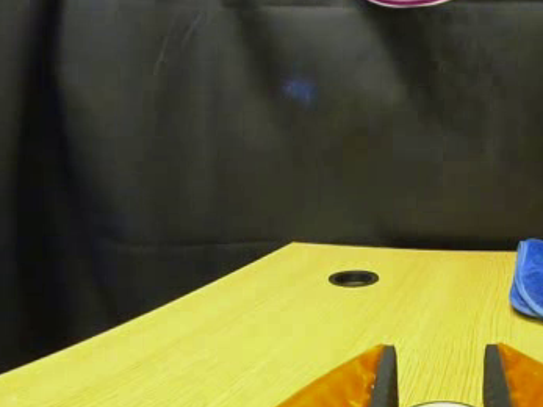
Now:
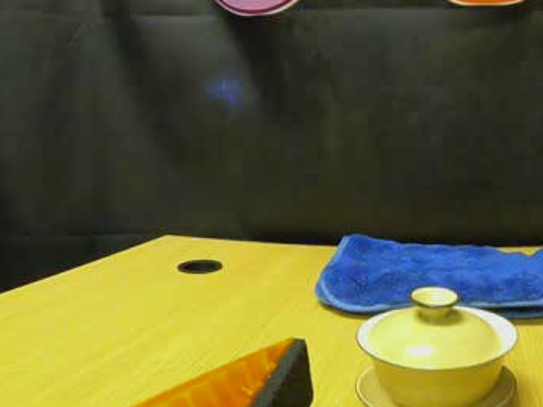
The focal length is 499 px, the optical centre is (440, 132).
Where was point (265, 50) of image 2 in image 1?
[414, 45]
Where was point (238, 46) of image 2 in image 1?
[382, 39]
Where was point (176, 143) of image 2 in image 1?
[311, 143]
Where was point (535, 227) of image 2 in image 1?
out of view
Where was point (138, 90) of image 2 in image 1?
[267, 85]
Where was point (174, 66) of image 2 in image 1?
[310, 60]
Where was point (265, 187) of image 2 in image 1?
[414, 189]
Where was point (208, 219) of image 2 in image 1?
[343, 225]
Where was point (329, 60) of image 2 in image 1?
[490, 55]
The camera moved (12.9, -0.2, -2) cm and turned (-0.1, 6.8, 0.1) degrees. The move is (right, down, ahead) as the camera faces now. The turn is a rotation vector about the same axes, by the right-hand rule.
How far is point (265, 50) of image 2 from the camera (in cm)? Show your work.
Same point in image 1: (414, 45)
Lens distortion: too large to triangulate
Estimated depth ≈ 61.4 cm
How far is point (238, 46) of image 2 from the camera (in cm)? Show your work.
Same point in image 1: (382, 39)
Lens distortion: too large to triangulate
Estimated depth ≈ 62.2 cm
